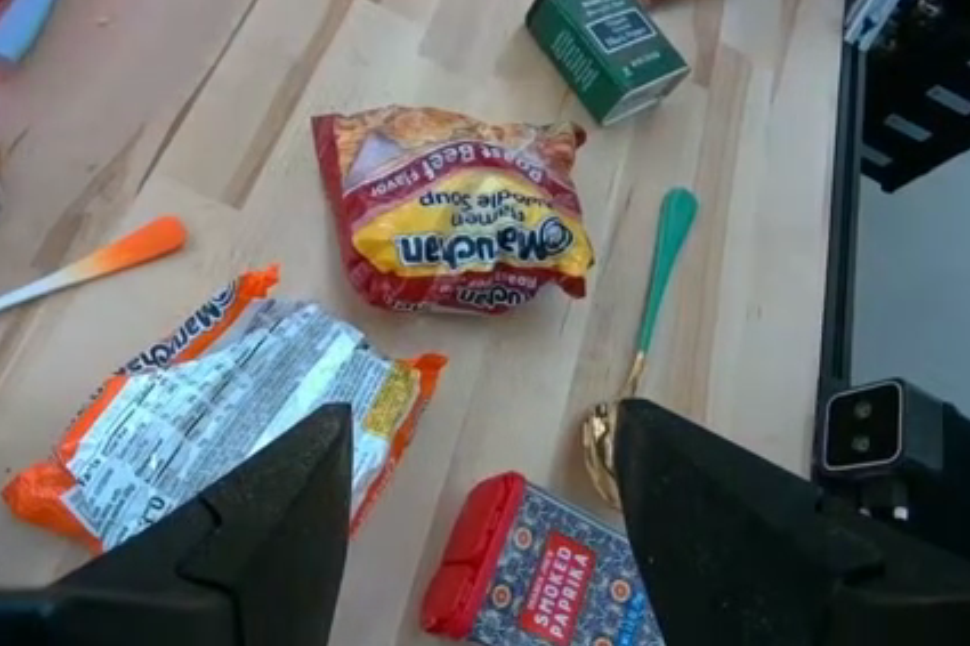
In the camera image, which way does the gripper travel when it goes straight from the orange-and-white noodle packet located at x=231, y=421 over to the red noodle packet located at x=450, y=208: right or left?
Answer:
Right
Pulling a string tight with the red noodle packet located at x=450, y=208 as the anchor and the orange-and-white noodle packet located at x=231, y=421 as the far end, which way does it stretch in the image, right or left?
Answer:
Left
